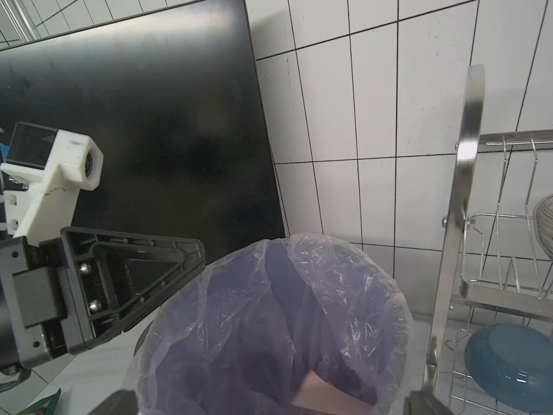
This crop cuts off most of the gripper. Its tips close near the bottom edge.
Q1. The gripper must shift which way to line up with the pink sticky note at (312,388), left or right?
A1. right

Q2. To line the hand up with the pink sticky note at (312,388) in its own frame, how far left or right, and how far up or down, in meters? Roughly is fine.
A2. right by 0.06 meters, down by 0.27 meters

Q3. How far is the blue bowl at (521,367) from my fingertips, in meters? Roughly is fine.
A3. 0.41 meters

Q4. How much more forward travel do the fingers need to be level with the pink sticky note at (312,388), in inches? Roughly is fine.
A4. 8 inches

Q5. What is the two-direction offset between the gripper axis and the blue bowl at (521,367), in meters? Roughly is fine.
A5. right by 0.31 meters, down by 0.19 meters

